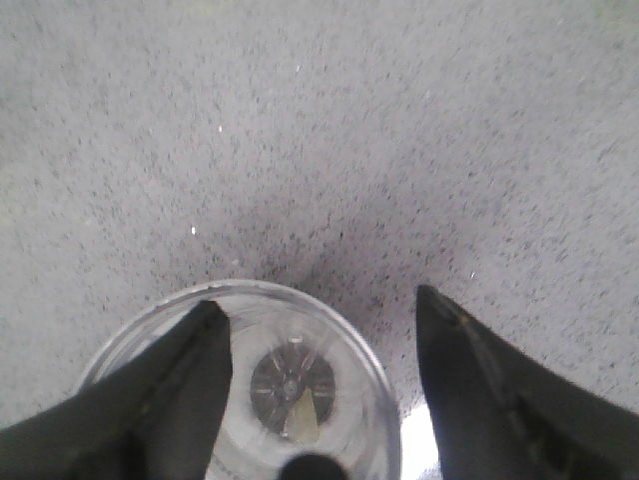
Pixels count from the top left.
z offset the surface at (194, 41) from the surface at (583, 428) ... 0.300 metres
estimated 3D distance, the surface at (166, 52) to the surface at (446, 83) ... 0.207 metres
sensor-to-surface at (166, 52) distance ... 0.364 metres
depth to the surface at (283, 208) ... 0.334 metres
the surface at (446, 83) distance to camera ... 0.354 metres
